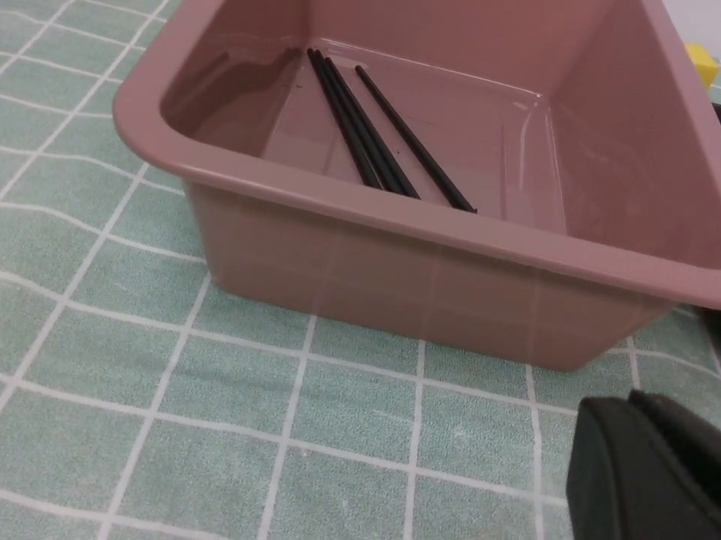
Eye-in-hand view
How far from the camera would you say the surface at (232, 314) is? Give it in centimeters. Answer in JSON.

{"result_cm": 27.7}

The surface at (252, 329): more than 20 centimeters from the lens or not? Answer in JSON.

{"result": true}

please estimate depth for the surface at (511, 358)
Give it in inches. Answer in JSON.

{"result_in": 11.4}

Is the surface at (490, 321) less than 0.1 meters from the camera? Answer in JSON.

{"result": false}

